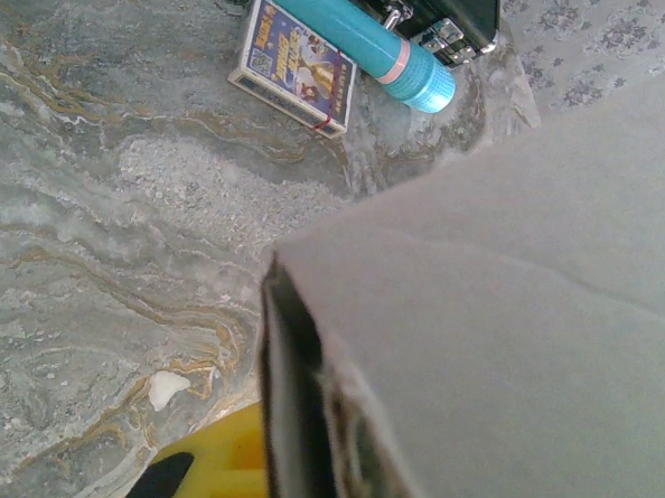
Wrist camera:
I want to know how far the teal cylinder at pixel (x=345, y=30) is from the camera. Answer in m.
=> That's 0.308 metres.
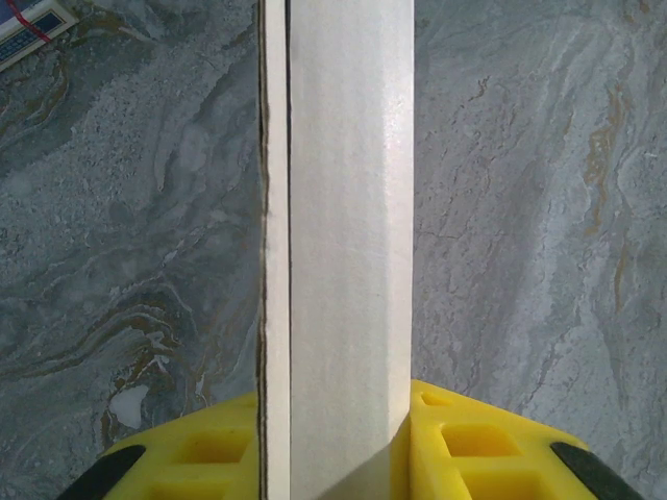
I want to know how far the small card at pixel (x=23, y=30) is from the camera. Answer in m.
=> That's 0.200 metres.
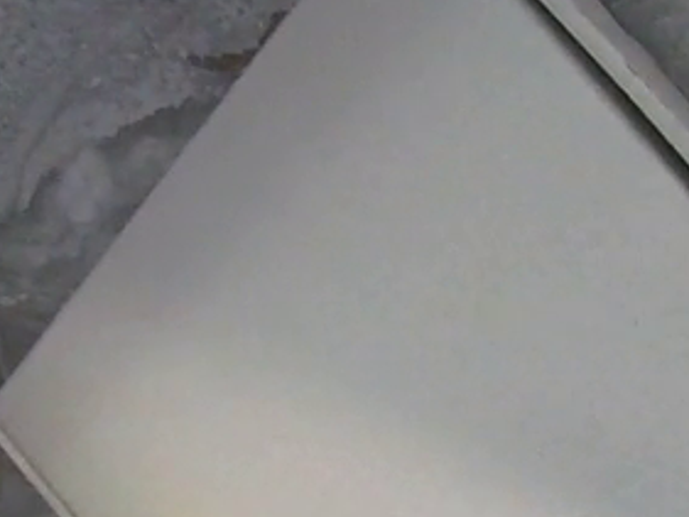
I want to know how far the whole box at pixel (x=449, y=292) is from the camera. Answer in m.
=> That's 0.191 metres.
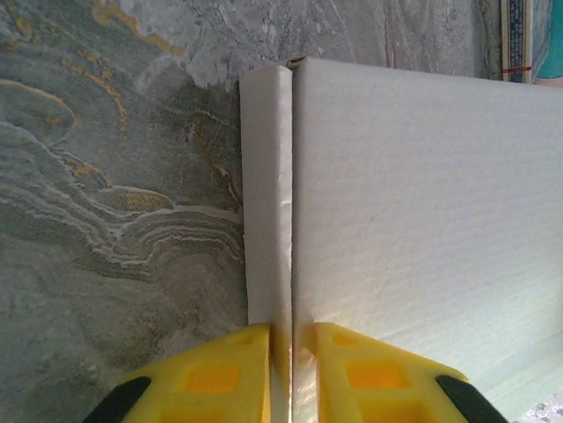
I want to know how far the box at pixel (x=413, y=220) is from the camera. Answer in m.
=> That's 0.110 metres.
